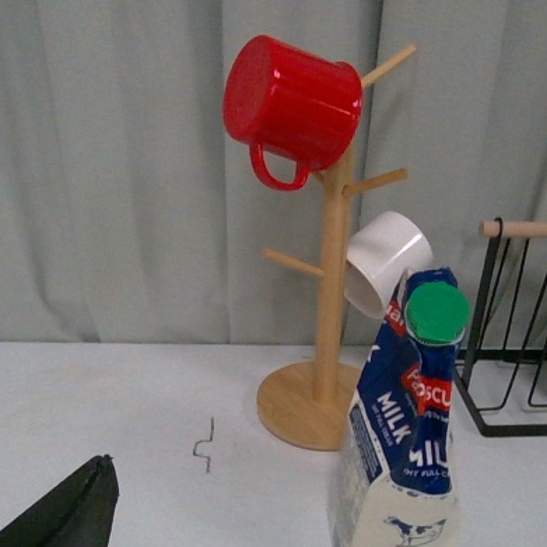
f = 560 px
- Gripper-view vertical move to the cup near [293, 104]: up
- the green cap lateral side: right
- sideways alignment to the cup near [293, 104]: left by 0.2 cm
